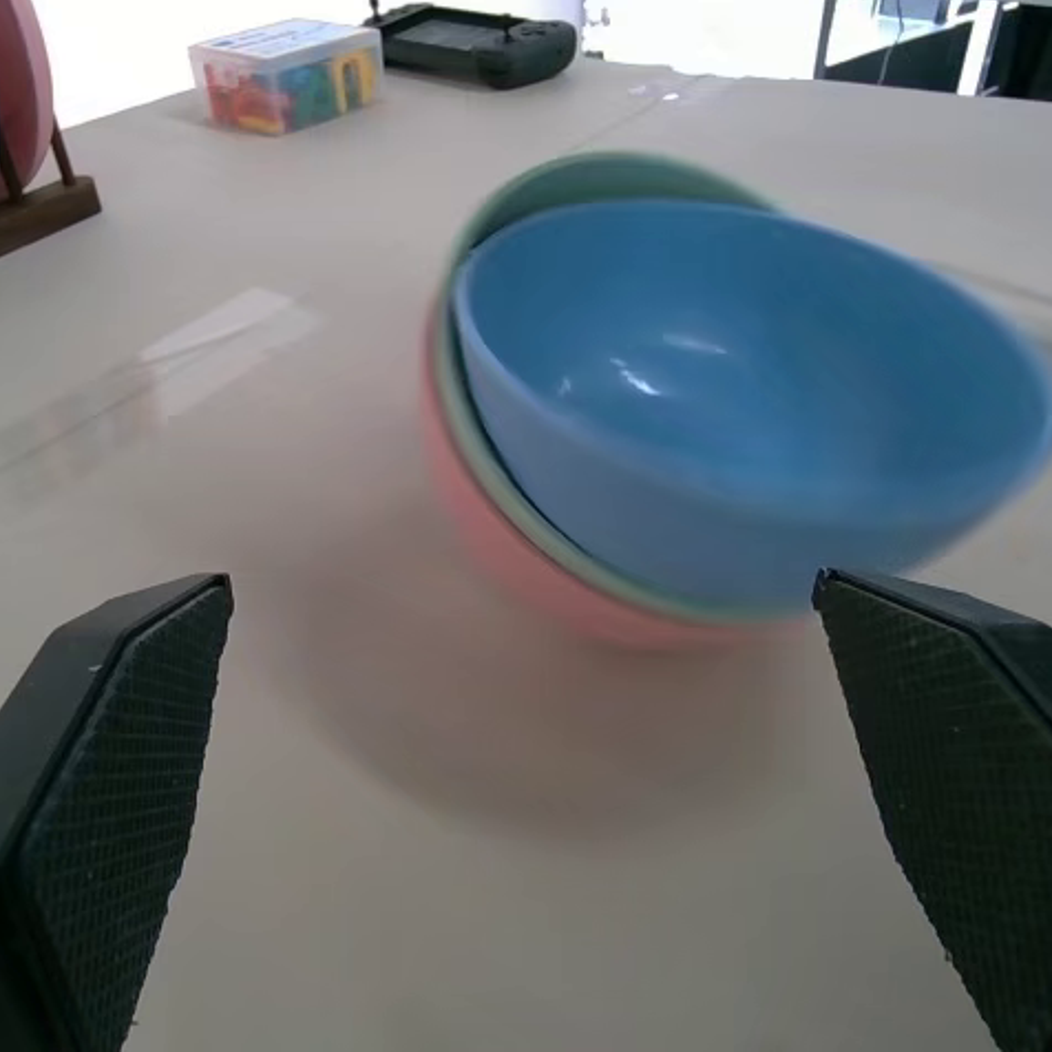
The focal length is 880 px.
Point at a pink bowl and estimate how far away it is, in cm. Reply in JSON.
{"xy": [555, 593], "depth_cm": 20.6}
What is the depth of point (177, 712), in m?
0.083
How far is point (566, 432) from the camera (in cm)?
17.0
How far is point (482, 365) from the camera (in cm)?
18.6
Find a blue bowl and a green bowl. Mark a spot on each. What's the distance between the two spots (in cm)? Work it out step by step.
Blue bowl: at (739, 398), depth: about 26.2 cm
Green bowl: at (586, 177), depth: about 25.7 cm
Offset in the image plane: about 8.0 cm
Depth offset = 26.2 - 25.7 = 0.5 cm
Straight-line distance = sqrt(offset in the image plane^2 + depth offset^2) = sqrt(8.0^2 + 0.5^2) = 8.0 cm
